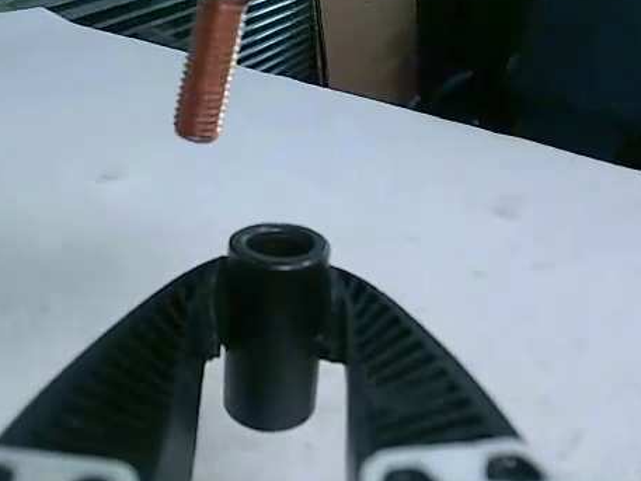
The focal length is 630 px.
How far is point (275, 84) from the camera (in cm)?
54.9
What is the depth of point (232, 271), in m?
0.120
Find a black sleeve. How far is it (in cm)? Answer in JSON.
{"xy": [274, 316], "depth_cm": 11.9}
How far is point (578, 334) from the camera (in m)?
0.294
